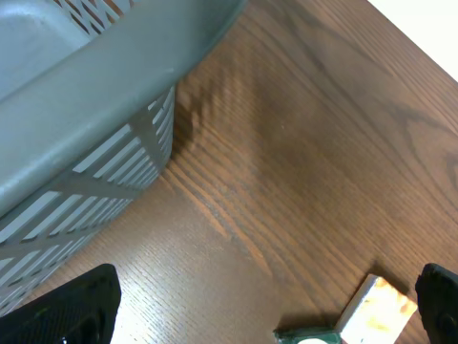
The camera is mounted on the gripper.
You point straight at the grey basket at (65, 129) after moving 0.05 m left and 0.05 m up.
